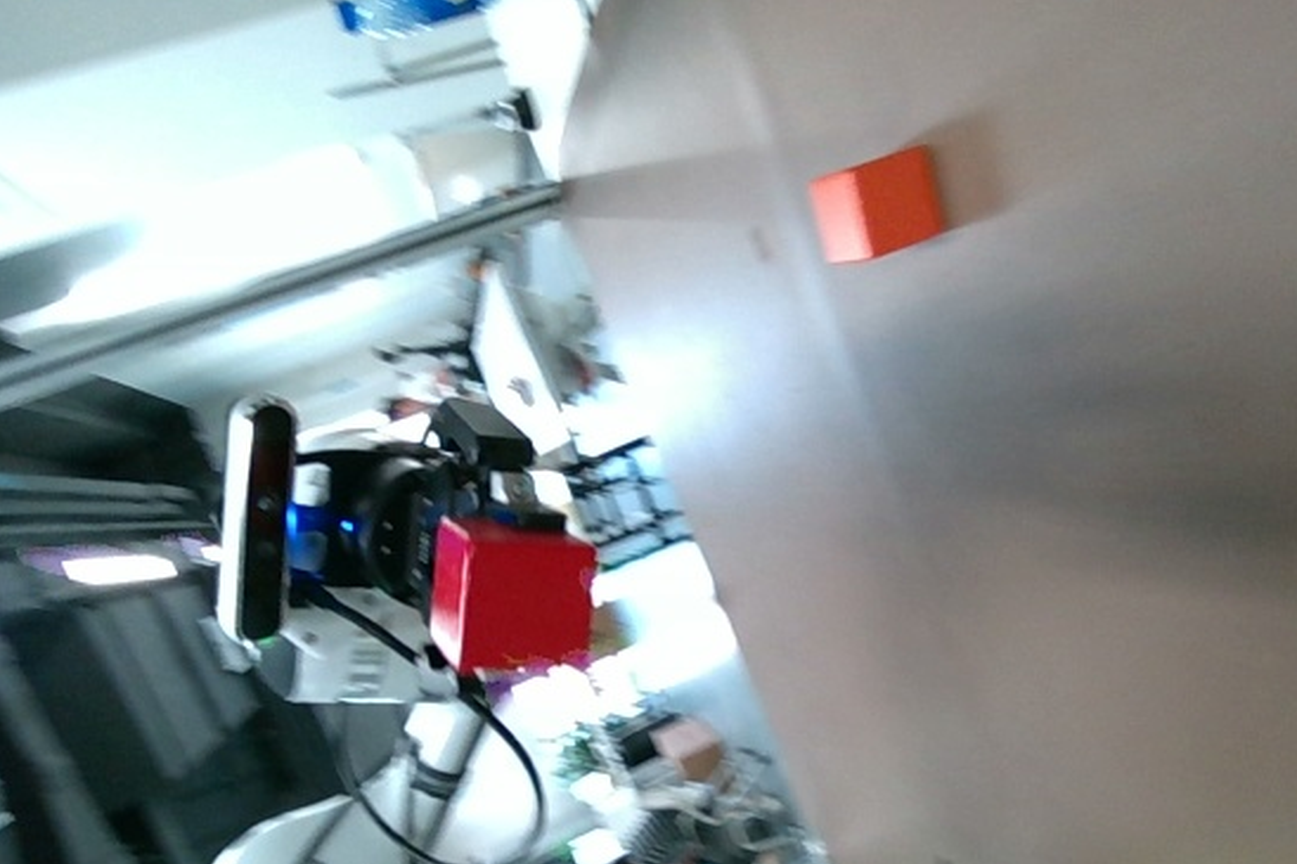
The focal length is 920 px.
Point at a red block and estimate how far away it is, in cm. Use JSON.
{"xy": [879, 207], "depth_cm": 49.5}
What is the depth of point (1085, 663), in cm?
56.1
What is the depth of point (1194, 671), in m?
0.470
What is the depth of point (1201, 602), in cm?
44.4
